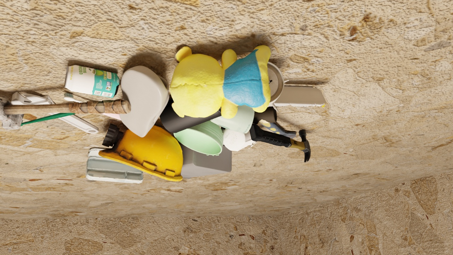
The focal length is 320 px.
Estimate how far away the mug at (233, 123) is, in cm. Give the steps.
Edge pixels: (210, 120), (249, 130)
True size: about 10.9 cm
Apparent size = sqrt((249 - 210)^2 + (130 - 120)^2) = 40 px
Distance = focal length * true size / apparent size = 320 * 10.9 / 40 = 87.2 cm
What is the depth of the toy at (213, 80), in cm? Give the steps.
Edge pixels: (169, 87), (269, 87)
True size: about 20.3 cm
Apparent size = 269 - 169 = 100 px
Distance = focal length * true size / apparent size = 320 * 20.3 / 100 = 65.0 cm
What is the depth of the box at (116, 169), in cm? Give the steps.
Edge pixels: (86, 168), (142, 172)
True size: about 20.6 cm
Apparent size = sqrt((142 - 86)^2 + (172 - 168)^2) = 56 px
Distance = focal length * true size / apparent size = 320 * 20.6 / 56 = 117.7 cm
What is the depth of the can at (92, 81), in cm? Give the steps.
Edge pixels: (66, 76), (118, 85)
True size: about 11.2 cm
Apparent size = sqrt((118 - 66)^2 + (85 - 76)^2) = 53 px
Distance = focal length * true size / apparent size = 320 * 11.2 / 53 = 67.6 cm
